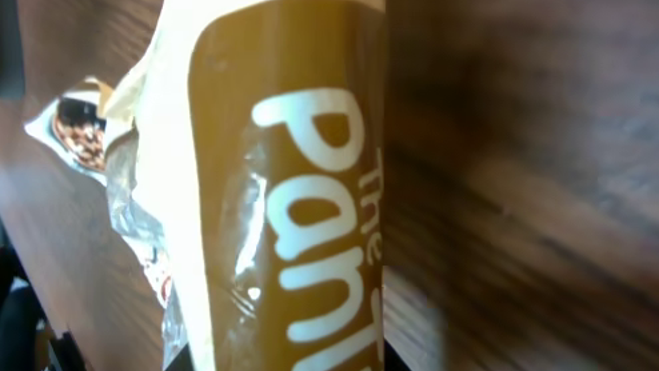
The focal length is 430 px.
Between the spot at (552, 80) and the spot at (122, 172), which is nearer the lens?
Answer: The spot at (552, 80)
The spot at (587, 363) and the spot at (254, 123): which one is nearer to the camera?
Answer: The spot at (254, 123)
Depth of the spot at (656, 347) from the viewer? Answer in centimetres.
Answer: 8.0 cm
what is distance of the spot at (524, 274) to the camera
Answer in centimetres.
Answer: 9.3 cm
